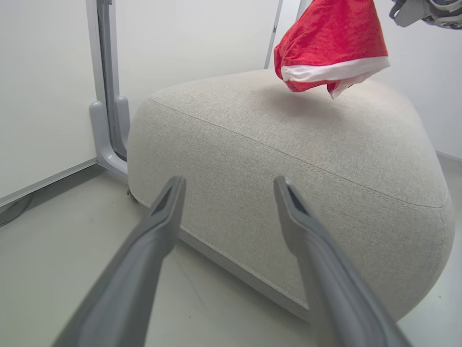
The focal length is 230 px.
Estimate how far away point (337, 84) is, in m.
0.363
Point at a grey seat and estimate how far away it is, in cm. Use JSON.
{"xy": [314, 144], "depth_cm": 32.6}
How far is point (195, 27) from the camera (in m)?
0.819
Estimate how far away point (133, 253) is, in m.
0.066
